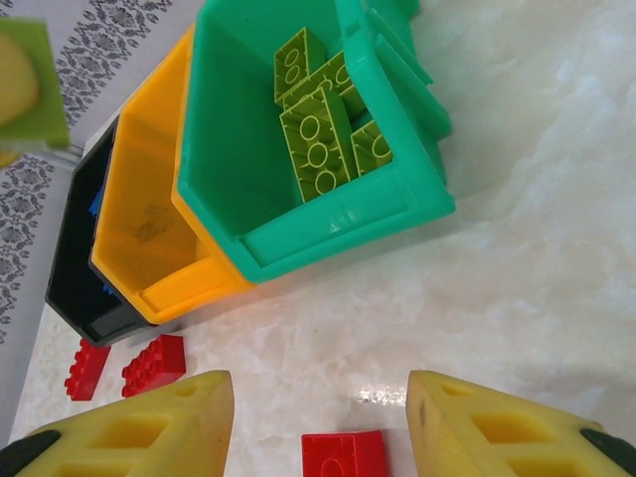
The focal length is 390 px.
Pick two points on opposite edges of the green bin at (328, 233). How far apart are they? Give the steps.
Actual size ≈ 13.2 cm
Edge pixels: (184, 141), (437, 141)
Apparent size = 437 − 184 = 253 px
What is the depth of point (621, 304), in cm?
12.9
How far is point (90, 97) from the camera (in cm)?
64.3
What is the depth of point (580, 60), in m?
0.159
